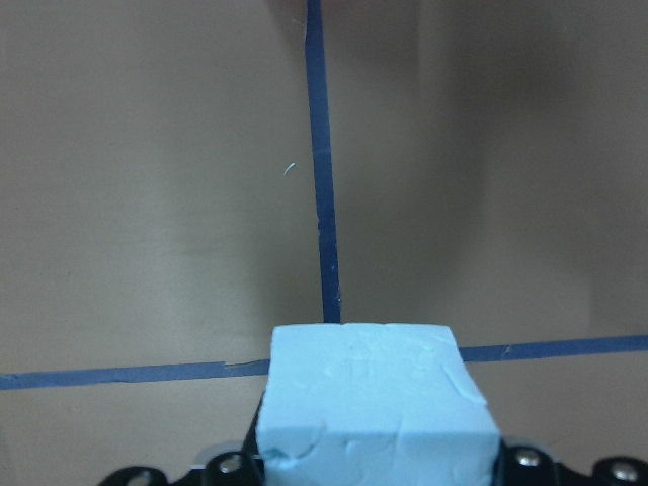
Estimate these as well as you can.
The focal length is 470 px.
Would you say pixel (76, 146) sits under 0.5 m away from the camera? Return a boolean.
true
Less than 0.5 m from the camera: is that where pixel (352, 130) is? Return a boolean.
true
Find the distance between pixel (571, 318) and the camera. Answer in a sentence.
Seen from the camera, pixel (571, 318) lies at a depth of 0.270 m.
